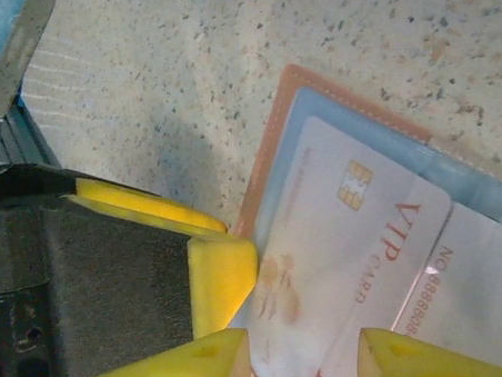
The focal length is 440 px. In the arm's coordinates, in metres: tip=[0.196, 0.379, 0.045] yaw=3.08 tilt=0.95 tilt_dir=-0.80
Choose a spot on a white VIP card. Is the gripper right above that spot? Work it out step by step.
White VIP card: pixel (358, 222)
Spot straight below the gripper: (395, 327)
Error right in the image ~ -0.012 m
Error up in the image ~ 0.029 m
Image right, in the arm's axes = (cos(yaw), sin(yaw)) = (cos(3.08), sin(3.08)) = (-0.998, 0.062)
Image up, in the arm's axes = (-sin(yaw), cos(yaw)) = (-0.062, -0.998)
Move = error right * image right + error up * image up = -0.012 * (-0.998, 0.062) + 0.029 * (-0.062, -0.998) = (0.010, -0.030) m
Target = tip + move = (0.196, 0.379) + (0.010, -0.030) = (0.206, 0.349) m
Distance to move = sqrt(0.010**2 + (-0.030)**2) = 0.032 m
Lined up (within 0.02 m)? 0.032 >= 0.02, so no
